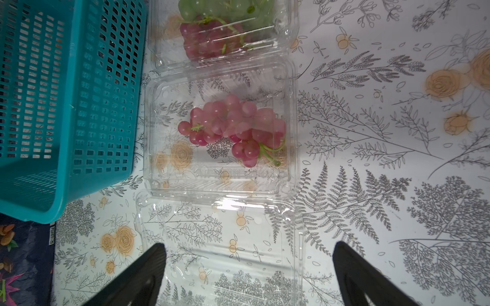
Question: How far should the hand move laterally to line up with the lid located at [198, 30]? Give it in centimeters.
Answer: 6 cm to the left

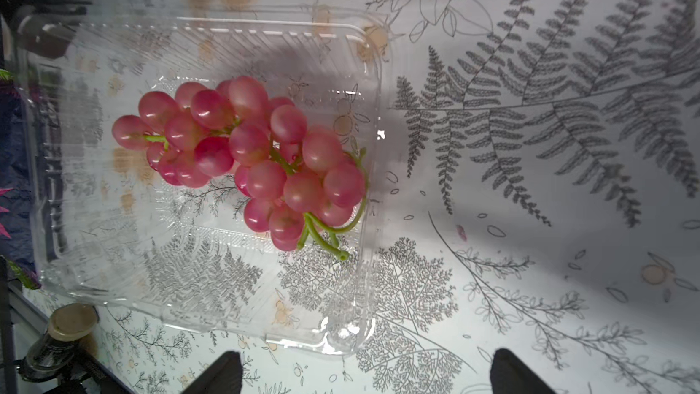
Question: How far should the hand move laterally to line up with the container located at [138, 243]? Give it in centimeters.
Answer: 23 cm to the left

